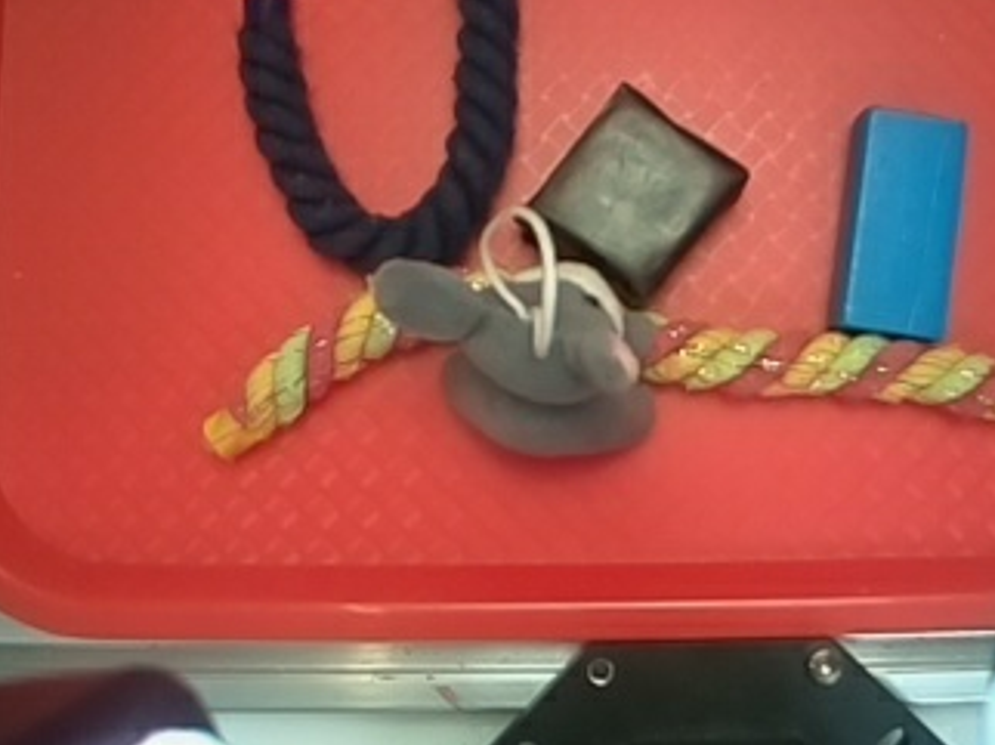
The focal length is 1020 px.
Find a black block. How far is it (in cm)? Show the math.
Location: (635, 180)
Opposite edges: (585, 258), (687, 130)
Span in the image = sqrt((687 - 585)^2 + (258 - 130)^2) = 164 px
Physical span ≈ 4.3 cm
Depth = focal length * physical span / span in the image = 1020 * 4.3 / 164 = 26.7 cm
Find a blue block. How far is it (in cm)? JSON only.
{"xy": [900, 217], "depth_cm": 27.1}
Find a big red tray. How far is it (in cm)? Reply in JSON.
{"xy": [35, 511], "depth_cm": 28.2}
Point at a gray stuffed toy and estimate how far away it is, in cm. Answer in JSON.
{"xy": [526, 360], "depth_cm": 24.0}
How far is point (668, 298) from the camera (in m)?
0.285
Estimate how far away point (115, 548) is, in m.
0.281
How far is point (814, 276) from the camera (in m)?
0.287
